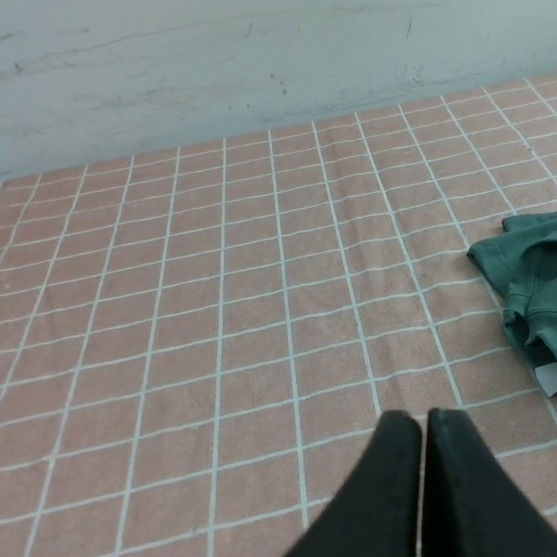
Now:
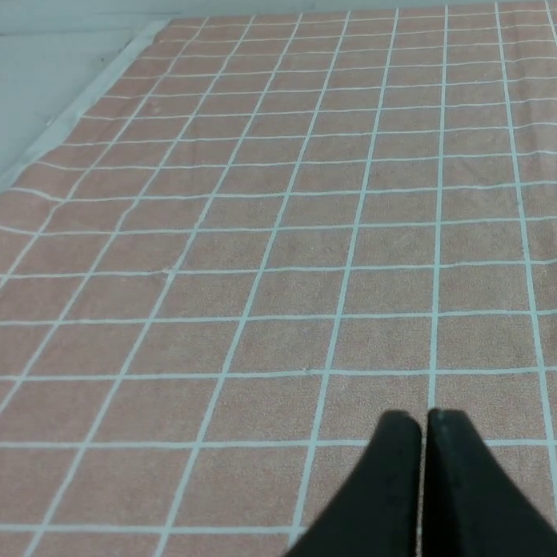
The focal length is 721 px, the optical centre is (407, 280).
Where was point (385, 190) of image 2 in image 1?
[239, 331]
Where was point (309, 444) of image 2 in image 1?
out of view
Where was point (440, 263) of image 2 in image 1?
[298, 396]
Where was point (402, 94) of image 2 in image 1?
[241, 230]
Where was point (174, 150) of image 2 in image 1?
[32, 327]
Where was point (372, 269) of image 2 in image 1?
[239, 414]
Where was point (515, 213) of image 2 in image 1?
[356, 334]
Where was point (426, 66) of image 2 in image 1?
[259, 197]
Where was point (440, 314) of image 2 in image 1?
[304, 447]
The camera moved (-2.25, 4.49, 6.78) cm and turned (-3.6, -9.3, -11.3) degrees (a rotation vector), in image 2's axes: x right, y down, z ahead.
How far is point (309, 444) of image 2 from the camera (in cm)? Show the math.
Same point in image 1: out of view, so can't triangulate
Estimated depth ~ 29.1 cm
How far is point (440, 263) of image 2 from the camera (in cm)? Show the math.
Same point in image 1: (298, 396)
Lens distortion: small
Without the rotation = (298, 396) rotated by (3.6, 9.3, 11.3) degrees = (400, 337)
Shift in y = 337 - 263 = 74 px
Pixels from centre = 337 - 280 = 57 px
Depth = (focal length * move down - pixels from centre * move ahead) / shift = (721 * 4.49 - 57 * 6.78) / 74 = (3237.29 - 386.46) / 74 = 2850.83 / 74 = 38.5 cm
